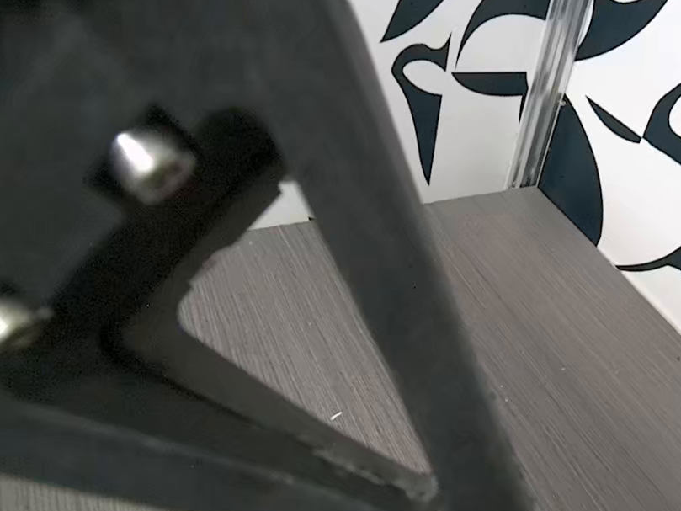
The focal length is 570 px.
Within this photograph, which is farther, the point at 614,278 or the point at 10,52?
the point at 614,278

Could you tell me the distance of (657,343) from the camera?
0.522m

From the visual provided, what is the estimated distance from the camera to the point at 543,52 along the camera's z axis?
713 millimetres

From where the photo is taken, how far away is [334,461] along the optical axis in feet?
0.258

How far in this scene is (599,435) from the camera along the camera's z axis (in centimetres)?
43.2

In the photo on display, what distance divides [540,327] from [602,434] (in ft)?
0.420

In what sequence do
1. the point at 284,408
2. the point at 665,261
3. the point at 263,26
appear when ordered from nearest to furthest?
the point at 263,26 < the point at 284,408 < the point at 665,261

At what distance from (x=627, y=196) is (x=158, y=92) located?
0.681 m

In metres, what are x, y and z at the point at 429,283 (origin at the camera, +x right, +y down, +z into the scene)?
(0.010, 0.003, 0.064)

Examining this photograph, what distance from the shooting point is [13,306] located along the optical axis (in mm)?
66

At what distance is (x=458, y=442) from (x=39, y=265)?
0.047 meters

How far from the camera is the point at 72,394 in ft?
0.237

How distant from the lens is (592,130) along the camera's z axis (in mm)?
680

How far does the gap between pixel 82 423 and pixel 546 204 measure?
0.711 metres

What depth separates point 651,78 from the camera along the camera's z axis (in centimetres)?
58.8

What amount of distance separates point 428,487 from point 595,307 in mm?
551

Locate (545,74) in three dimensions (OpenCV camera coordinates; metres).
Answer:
(0.263, -0.214, 0.717)

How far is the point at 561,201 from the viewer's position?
2.449 ft

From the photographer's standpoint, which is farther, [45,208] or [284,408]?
[284,408]

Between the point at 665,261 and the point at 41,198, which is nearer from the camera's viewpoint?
the point at 41,198

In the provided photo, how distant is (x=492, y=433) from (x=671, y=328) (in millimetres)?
581

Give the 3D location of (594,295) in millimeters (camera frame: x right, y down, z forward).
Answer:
(276, 40, 574)

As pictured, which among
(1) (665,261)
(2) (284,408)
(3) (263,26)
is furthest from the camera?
(1) (665,261)
